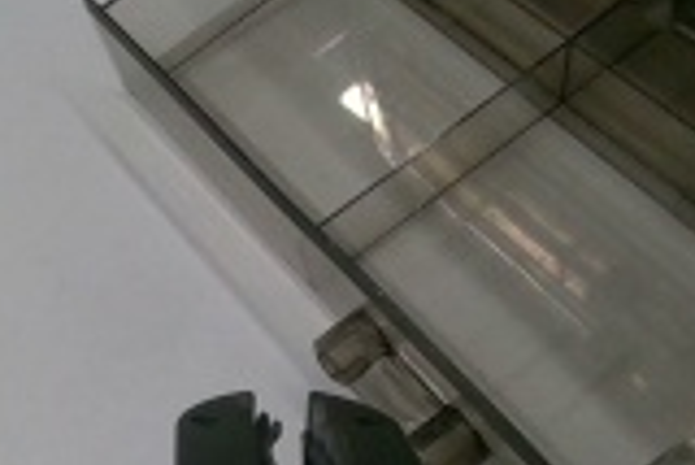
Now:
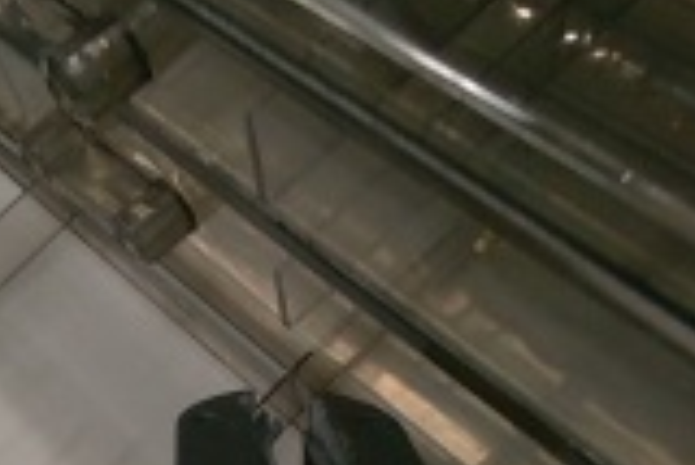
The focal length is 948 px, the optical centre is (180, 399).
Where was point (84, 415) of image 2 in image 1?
[576, 311]
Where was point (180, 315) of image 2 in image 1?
[690, 217]
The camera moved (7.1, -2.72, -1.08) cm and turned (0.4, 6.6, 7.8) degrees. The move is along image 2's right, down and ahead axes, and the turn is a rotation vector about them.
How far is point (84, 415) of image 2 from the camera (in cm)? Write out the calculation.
Same point in image 1: (576, 311)
Lens distortion: small
Corrected for the turn = (576, 311) rotated by (-0.4, -6.6, -7.8) degrees = (439, 277)
Parallax in x = 439 - 84 = 355 px
Pixels from centre = 439 - 180 = 259 px
Depth = (focal length * move right - pixels from centre * move ahead) / parallax = (948 * 7.1 - 259 * (-1.08)) / 355 = (6730.8 - (-279.72)) / 355 = 7010.52 / 355 = 19.7 cm
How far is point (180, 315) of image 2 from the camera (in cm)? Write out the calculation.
Same point in image 1: (690, 217)
Lens distortion: small
Corrected for the turn = (690, 217) rotated by (-0.4, -6.6, -7.8) degrees = (530, 176)
Parallax in x = 530 - 180 = 350 px
Pixels from centre = 530 - 180 = 350 px
Depth = (focal length * move right - pixels from centre * move ahead) / parallax = (948 * 7.1 - 350 * (-1.08)) / 350 = (6730.8 - (-378)) / 350 = 7108.8 / 350 = 20.3 cm
